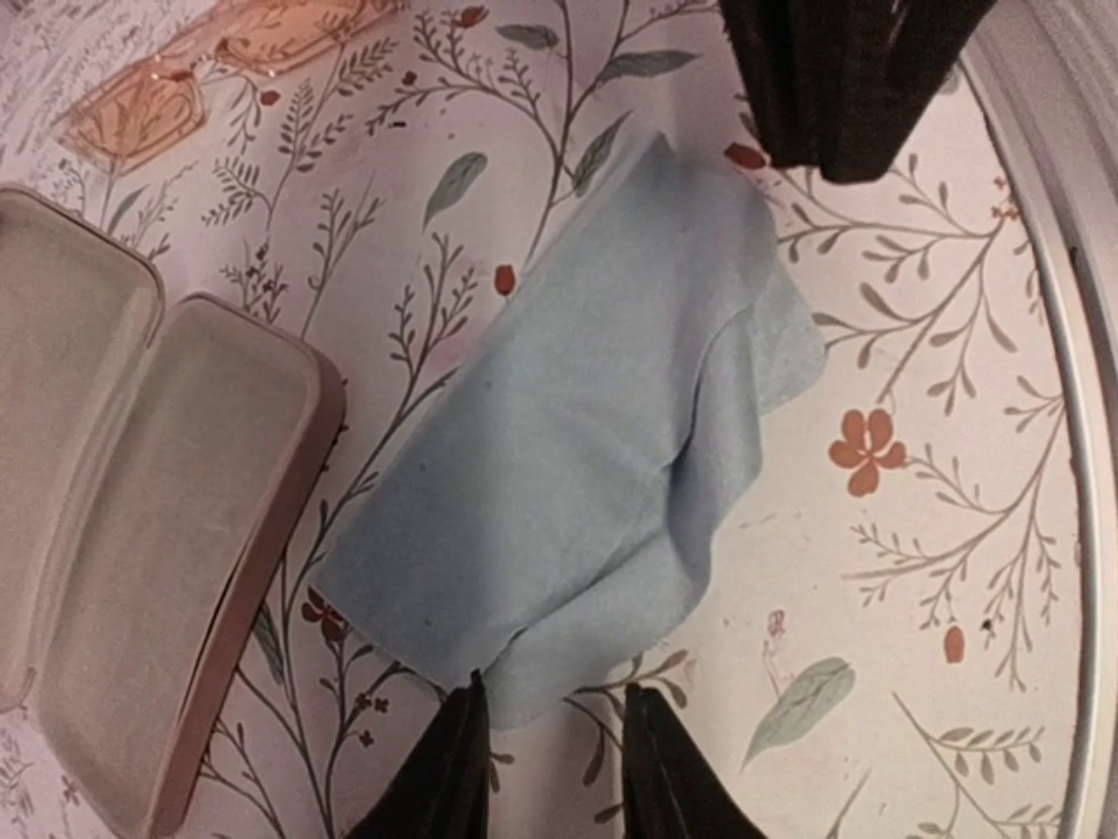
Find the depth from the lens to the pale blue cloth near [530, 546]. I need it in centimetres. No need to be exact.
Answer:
12 centimetres
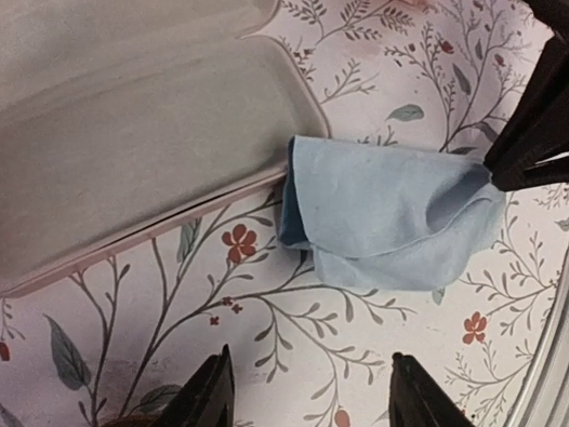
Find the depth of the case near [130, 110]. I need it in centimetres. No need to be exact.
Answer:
15 centimetres
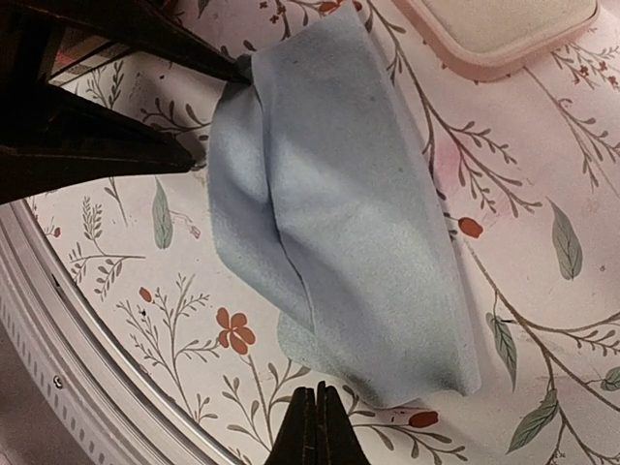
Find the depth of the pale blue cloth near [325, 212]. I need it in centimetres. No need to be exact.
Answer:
11 centimetres
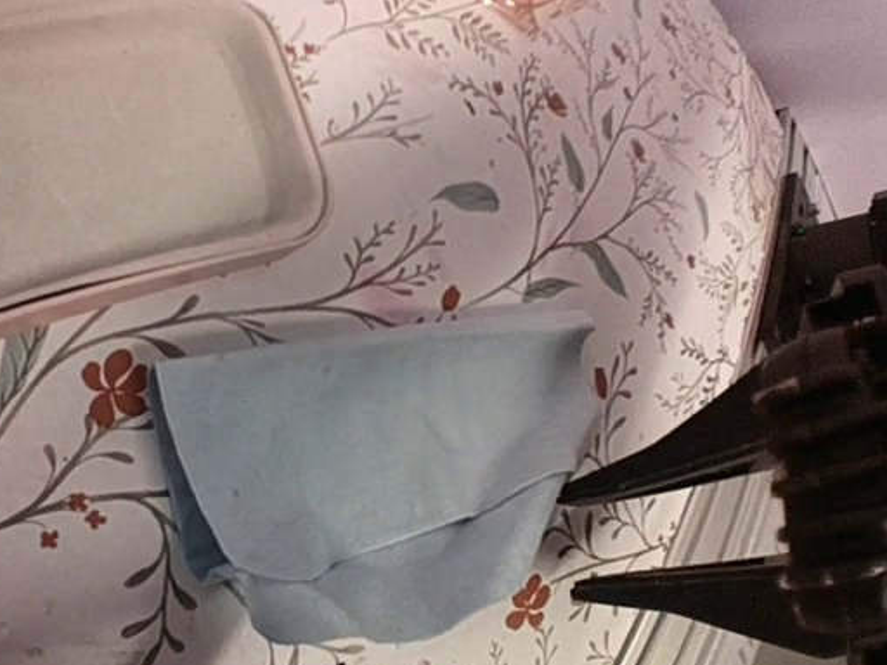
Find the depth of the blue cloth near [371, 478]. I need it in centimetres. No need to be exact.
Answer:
14 centimetres
